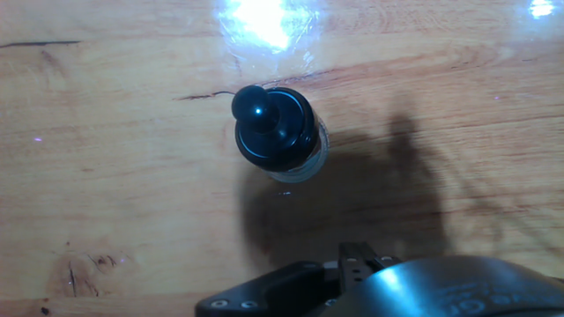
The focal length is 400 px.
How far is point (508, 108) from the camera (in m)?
0.414
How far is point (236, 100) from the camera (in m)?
0.260
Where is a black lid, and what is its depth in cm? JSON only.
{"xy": [277, 129], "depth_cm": 28.4}
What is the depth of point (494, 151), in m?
0.424
